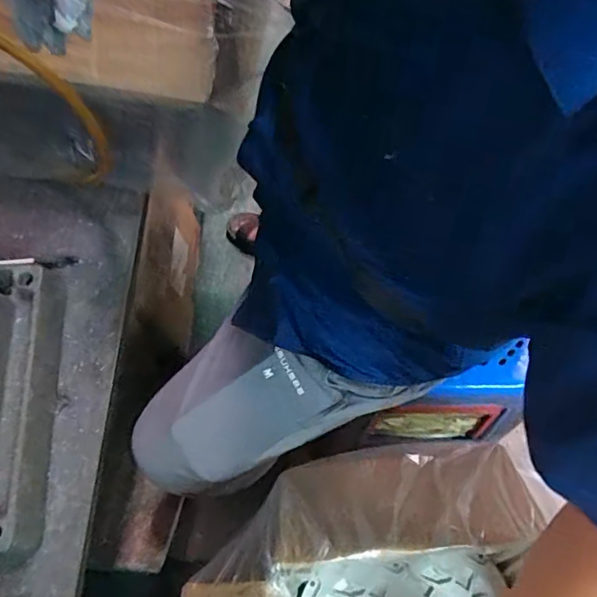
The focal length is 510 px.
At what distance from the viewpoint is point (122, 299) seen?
63.4 centimetres

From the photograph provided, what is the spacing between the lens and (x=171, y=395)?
567 millimetres

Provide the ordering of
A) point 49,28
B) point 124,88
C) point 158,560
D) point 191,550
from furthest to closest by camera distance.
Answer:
point 191,550 → point 158,560 → point 124,88 → point 49,28

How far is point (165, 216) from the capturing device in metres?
0.994

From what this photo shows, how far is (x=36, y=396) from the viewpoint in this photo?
1.819 ft

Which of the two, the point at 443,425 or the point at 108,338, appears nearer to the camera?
the point at 108,338

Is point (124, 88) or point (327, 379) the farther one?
point (124, 88)

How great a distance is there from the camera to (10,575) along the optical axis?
0.510m

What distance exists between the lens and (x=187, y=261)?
1104mm

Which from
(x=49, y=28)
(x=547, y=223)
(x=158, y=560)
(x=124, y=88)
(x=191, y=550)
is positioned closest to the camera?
(x=547, y=223)

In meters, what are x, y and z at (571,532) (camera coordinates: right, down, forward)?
(0.198, 0.171, 0.339)

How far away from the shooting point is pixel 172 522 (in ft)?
2.616

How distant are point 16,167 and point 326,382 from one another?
0.498 m

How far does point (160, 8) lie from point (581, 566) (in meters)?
0.604

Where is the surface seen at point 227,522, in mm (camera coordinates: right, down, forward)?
(-150, 502, 1084)

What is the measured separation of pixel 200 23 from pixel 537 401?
479mm

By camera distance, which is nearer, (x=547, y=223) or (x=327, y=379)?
(x=547, y=223)

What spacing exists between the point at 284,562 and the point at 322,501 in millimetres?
72

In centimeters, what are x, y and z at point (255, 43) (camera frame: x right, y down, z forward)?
(-4.4, -28.2, 64.0)

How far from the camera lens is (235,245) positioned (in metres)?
1.435

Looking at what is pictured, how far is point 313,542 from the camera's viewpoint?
16.63 inches

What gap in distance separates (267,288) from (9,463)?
0.321 m

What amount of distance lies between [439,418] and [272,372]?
360 mm
